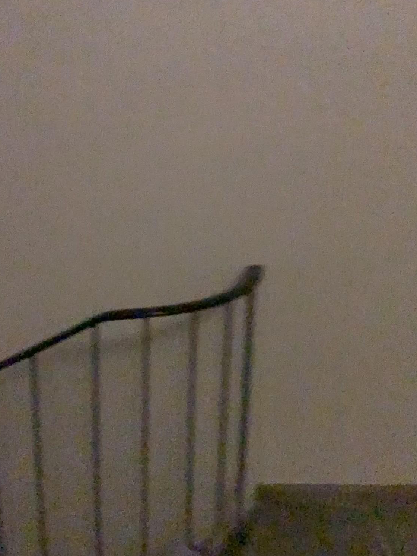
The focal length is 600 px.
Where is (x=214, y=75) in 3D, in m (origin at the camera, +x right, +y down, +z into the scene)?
(0.02, -0.61, 1.79)

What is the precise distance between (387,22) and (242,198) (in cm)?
67

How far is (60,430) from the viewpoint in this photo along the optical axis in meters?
2.14

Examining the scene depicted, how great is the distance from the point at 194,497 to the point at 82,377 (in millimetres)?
645

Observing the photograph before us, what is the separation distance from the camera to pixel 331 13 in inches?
69.2

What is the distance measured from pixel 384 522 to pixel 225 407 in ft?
2.24

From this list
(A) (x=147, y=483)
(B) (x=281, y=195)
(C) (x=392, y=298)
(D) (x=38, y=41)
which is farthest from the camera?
(A) (x=147, y=483)

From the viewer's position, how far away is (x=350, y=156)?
1885 mm

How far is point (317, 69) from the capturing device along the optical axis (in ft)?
5.91

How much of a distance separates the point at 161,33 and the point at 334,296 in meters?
1.00

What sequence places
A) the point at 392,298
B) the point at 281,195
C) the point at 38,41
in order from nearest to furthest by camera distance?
the point at 38,41 → the point at 281,195 → the point at 392,298

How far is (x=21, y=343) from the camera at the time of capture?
6.64 feet

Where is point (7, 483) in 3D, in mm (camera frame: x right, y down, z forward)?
(-741, 757, 2174)

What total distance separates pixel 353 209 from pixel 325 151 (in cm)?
21

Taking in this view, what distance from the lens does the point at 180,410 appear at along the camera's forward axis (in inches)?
83.8

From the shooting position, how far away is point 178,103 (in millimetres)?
1808

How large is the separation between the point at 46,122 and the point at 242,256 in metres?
0.75

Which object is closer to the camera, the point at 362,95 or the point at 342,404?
the point at 362,95

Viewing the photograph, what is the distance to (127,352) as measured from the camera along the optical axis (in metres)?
2.05

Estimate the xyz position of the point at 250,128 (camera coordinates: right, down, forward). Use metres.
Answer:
(0.13, -0.46, 1.84)

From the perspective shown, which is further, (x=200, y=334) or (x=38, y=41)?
(x=200, y=334)

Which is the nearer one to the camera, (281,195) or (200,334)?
(281,195)

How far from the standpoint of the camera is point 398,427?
2.20 meters
